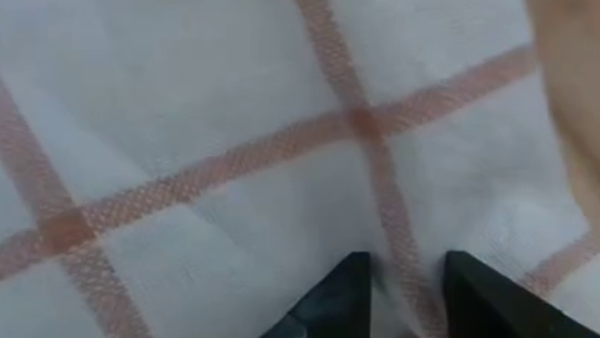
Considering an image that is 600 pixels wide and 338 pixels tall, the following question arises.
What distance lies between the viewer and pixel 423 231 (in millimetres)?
107

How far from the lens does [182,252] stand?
0.105 m

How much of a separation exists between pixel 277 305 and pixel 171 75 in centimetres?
5.5

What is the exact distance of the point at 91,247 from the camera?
103 millimetres

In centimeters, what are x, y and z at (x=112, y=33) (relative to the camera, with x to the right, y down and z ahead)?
(-3.8, -2.8, 10.7)

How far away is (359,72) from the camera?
0.108m

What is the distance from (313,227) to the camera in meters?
0.110

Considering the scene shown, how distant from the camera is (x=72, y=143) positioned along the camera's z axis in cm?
10.5

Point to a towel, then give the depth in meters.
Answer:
(116, 112), 0.107 meters

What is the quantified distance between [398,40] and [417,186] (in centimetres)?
3.3

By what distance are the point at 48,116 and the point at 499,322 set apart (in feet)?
0.309

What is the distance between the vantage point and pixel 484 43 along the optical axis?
111mm

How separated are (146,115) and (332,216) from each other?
45mm

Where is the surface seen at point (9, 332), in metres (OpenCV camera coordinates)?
(-0.055, 0.032, 0.100)

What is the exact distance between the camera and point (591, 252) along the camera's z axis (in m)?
0.118
